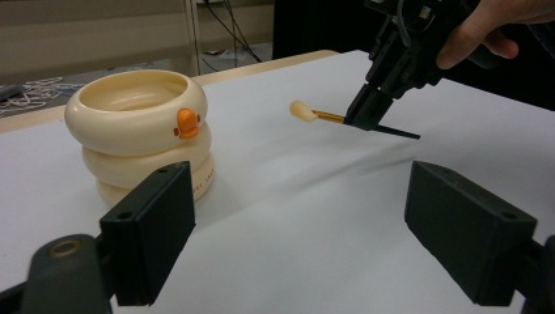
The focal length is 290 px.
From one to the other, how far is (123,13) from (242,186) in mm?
1480

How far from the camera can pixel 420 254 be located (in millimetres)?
226

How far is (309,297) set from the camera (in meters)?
0.194

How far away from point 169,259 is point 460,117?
1.524ft

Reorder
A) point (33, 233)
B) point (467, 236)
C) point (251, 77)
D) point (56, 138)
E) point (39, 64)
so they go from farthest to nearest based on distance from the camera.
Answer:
point (39, 64) → point (251, 77) → point (56, 138) → point (33, 233) → point (467, 236)

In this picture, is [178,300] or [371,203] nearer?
[178,300]

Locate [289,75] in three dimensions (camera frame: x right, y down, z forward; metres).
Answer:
(0.023, -0.153, 0.529)

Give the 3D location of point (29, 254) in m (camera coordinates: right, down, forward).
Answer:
(-0.185, 0.072, 0.210)

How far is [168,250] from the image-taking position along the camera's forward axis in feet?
0.253

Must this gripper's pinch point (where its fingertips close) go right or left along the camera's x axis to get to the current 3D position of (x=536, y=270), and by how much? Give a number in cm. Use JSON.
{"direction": "right", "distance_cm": 4.7}

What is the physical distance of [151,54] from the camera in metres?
1.530

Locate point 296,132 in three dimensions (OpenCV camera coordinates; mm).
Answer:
(24, -32, 367)

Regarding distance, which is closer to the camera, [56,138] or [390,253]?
[390,253]

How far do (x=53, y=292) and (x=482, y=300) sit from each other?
0.093 m

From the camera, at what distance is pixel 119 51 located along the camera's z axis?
1440 millimetres

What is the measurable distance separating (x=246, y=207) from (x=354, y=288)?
11.1 centimetres

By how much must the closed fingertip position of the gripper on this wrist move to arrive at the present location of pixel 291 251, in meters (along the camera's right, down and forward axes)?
(0.001, 0.067, 0.109)

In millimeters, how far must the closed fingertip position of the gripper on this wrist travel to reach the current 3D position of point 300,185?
175

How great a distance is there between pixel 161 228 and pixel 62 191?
0.845 feet

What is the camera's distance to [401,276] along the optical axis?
0.688 ft

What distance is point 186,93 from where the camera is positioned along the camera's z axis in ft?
0.706

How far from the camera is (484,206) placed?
0.069 m

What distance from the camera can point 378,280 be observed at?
20.6 cm

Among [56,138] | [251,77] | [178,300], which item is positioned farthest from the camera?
[251,77]

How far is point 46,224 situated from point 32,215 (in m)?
0.021

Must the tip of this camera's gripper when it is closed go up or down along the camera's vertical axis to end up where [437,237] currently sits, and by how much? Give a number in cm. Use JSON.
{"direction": "down", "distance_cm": 1.7}

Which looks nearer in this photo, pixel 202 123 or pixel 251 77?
pixel 202 123
